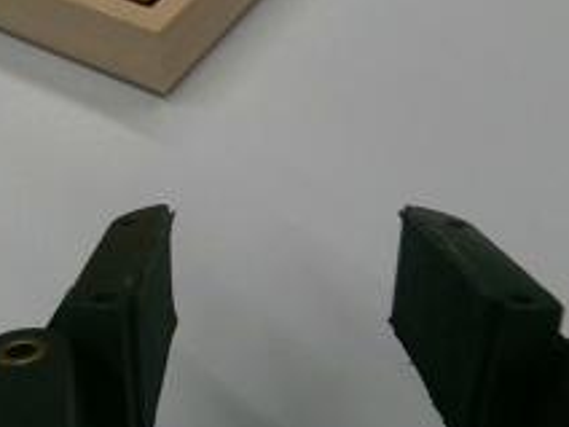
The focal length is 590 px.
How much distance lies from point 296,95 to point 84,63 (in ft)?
0.254

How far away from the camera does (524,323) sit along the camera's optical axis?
0.074 metres

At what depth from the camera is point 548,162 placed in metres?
0.196

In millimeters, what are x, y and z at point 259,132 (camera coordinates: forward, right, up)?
(193, -9, 26)

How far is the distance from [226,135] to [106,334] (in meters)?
0.127

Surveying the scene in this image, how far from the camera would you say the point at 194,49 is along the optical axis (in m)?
0.201

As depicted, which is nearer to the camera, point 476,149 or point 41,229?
point 41,229

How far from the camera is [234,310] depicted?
0.154 meters

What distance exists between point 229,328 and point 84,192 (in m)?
0.063

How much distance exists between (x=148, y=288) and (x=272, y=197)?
0.326 ft

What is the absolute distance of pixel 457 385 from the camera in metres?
0.083

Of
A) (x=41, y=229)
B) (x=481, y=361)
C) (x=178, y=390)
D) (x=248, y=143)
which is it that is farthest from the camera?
(x=248, y=143)

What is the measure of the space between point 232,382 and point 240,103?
9.9 cm

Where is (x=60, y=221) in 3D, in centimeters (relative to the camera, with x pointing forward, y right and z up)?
(16.7, -6.6, -0.2)

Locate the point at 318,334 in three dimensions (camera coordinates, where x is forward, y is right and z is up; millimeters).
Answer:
(153, 8, -31)

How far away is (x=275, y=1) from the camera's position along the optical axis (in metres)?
0.237

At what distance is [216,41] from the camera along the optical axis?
21.9cm

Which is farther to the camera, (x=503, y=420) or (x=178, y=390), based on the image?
(x=178, y=390)

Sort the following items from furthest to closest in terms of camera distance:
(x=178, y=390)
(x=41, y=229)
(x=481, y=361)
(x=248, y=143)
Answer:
1. (x=248, y=143)
2. (x=41, y=229)
3. (x=178, y=390)
4. (x=481, y=361)

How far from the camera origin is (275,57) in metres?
0.216

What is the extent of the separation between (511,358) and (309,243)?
0.317ft

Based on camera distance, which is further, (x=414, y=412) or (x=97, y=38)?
(x=97, y=38)

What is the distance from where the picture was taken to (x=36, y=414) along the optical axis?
0.058 metres
